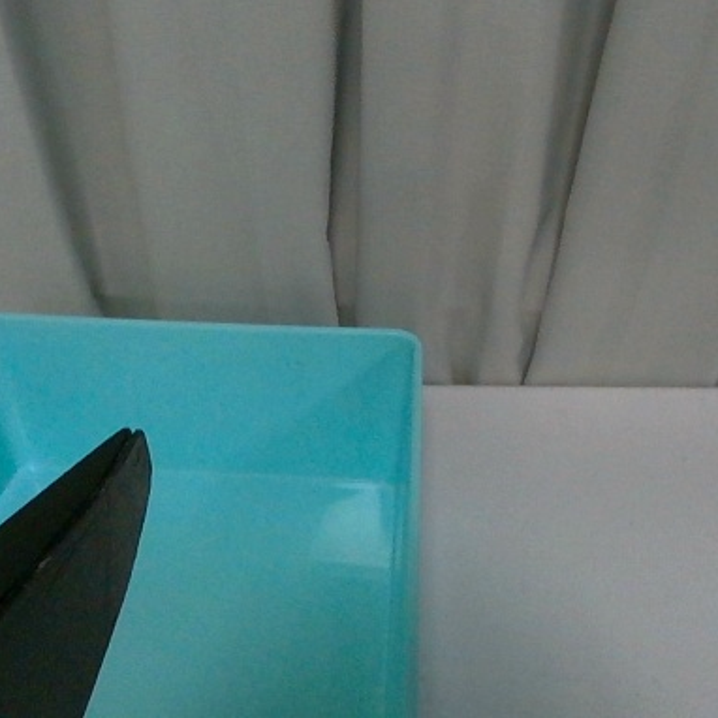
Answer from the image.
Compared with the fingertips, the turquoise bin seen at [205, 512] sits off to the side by one hundred millimetres left.
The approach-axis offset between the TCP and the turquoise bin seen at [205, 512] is two hundred sixteen millimetres.
